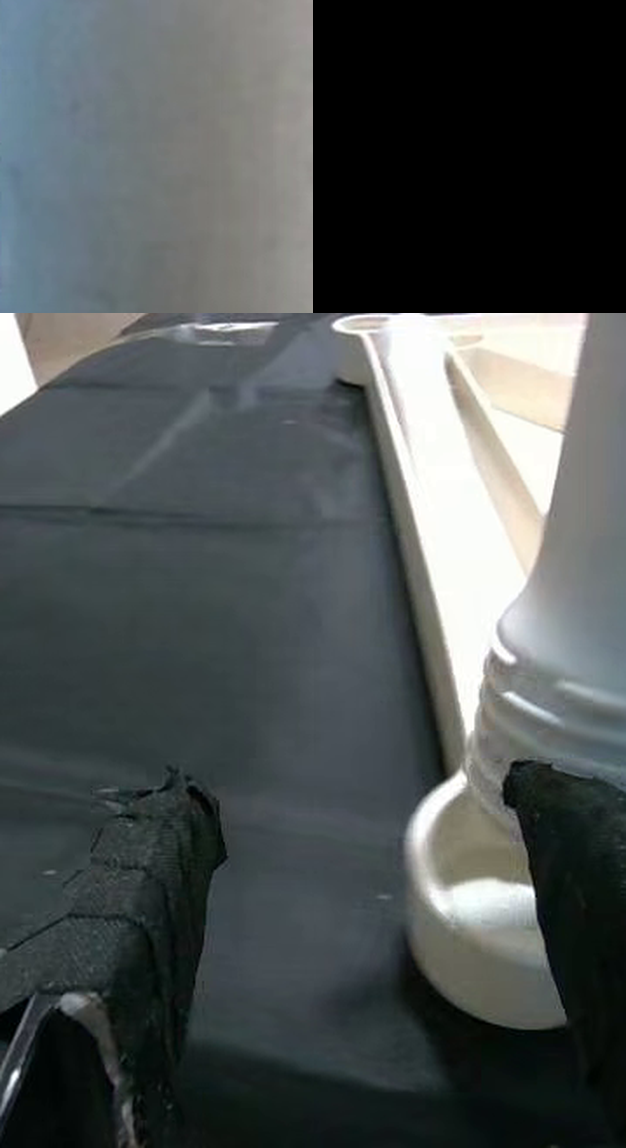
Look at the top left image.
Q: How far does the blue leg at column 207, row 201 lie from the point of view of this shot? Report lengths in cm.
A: Around 5 centimeters
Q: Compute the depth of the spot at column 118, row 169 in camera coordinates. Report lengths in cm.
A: Around 5 centimeters
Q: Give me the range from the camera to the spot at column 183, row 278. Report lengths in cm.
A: Around 5 centimeters
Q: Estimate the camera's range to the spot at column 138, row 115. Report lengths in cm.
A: Around 5 centimeters
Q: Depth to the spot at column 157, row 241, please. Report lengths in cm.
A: Around 5 centimeters
